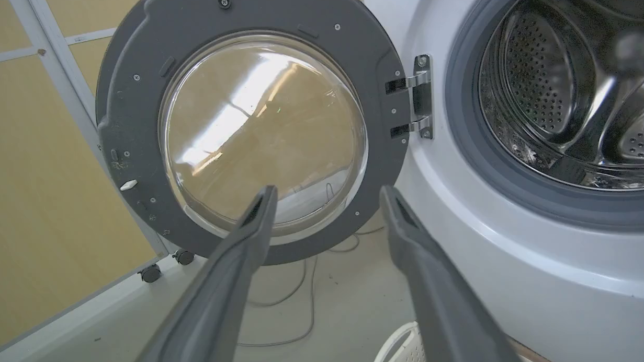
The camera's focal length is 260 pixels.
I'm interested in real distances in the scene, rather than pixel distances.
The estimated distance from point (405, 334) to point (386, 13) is 0.530 m.
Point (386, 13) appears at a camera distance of 0.402 m.
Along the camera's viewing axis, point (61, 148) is 0.667 m out.
